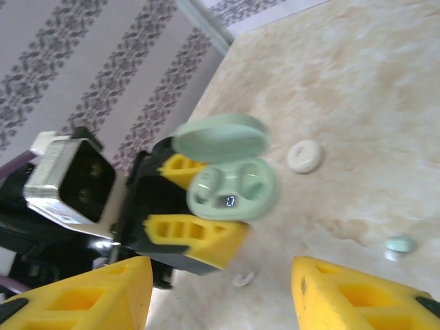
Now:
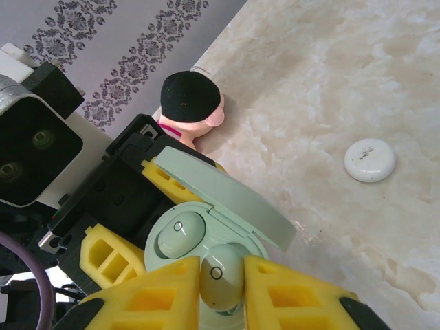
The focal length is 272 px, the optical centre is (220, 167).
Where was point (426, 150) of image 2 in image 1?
[340, 137]
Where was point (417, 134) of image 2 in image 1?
[332, 129]
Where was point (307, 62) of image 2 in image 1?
[254, 109]
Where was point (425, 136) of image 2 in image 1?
[338, 128]
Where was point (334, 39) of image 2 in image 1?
[269, 89]
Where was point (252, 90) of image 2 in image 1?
hidden
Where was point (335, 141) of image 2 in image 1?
[282, 153]
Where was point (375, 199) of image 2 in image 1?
[316, 182]
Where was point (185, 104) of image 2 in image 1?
hidden
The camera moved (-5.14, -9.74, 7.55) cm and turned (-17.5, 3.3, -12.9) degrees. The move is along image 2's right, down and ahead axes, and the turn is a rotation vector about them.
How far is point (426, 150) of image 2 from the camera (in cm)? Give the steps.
Match in image 1: (340, 137)
Lens distortion: small
With the camera's turn undone = (340, 137) rotated by (17.5, -3.3, 12.9) degrees = (343, 78)
Disparity in x = 343 − 426 = -83 px
Pixels from centre = 343 − 220 = 123 px
Depth = (focal length × move right − pixels from centre × move ahead) / disparity = (272 × (-5.14) − 123 × 7.55) / (-83) = (-1398.08 − 928.65) / (-83) = -2326.73 / (-83) = 28.0 cm
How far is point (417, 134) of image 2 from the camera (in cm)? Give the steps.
Match in image 1: (332, 129)
Lens distortion: small
With the camera's turn undone = (332, 129) rotated by (17.5, -3.3, 12.9) degrees = (338, 67)
Disparity in x = 338 − 417 = -79 px
Pixels from centre = 338 − 220 = 118 px
Depth = (focal length × move right − pixels from centre × move ahead) / disparity = (272 × (-5.14) − 118 × 7.55) / (-79) = (-1398.08 − 890.9) / (-79) = -2288.98 / (-79) = 29.0 cm
